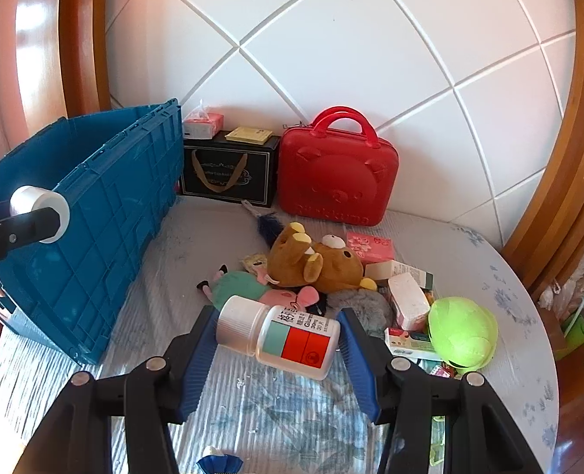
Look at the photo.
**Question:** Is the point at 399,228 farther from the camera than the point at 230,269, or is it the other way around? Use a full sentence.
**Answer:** Ranking the point at 399,228 and the point at 230,269 by depth, the farther comes out as the point at 399,228.

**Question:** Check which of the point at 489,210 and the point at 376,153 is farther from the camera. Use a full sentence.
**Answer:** Of the point at 489,210 and the point at 376,153, the camera is farther from the point at 489,210.

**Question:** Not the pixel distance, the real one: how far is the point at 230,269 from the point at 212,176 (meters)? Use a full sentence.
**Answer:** The Euclidean distance from the point at 230,269 to the point at 212,176 measures 0.286 meters.

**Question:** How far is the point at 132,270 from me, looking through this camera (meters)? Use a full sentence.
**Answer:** The photo places the point at 132,270 at a depth of 0.402 meters.

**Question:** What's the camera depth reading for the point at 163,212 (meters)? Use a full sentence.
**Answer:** Seen from the camera, the point at 163,212 lies at a depth of 0.633 meters.

